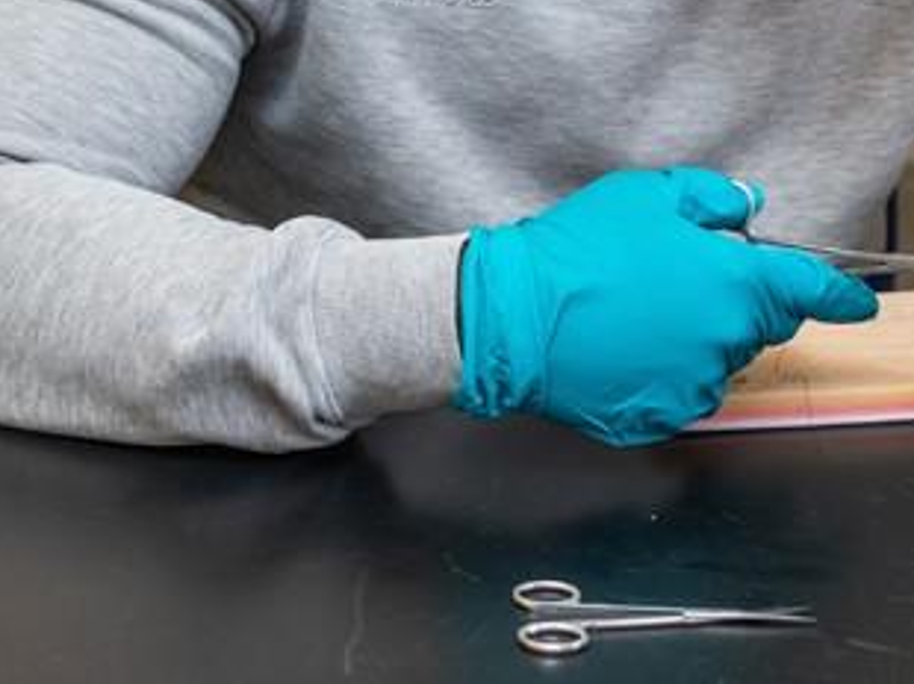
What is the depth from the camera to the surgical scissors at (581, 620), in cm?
113.1
